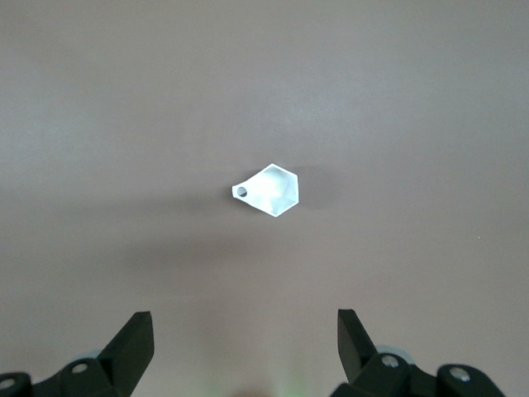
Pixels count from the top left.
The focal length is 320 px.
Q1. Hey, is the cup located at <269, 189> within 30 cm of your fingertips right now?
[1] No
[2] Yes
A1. 1

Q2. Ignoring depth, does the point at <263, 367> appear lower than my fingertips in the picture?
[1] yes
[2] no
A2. 1

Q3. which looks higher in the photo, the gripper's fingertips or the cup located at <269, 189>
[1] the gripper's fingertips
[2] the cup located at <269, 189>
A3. 2

